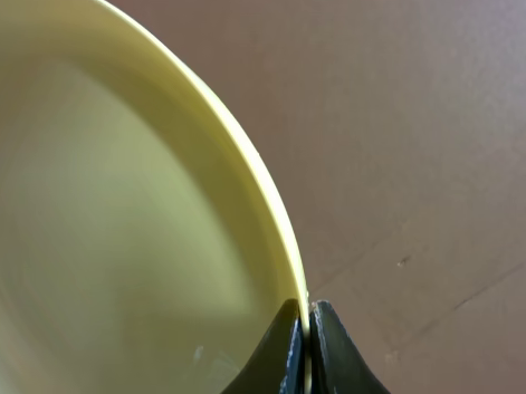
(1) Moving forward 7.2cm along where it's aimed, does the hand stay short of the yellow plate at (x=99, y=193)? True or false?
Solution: False
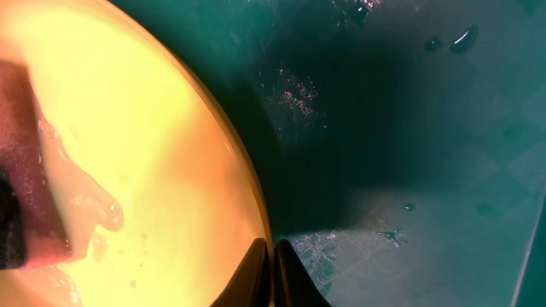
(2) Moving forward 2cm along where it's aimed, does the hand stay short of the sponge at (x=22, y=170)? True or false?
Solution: True
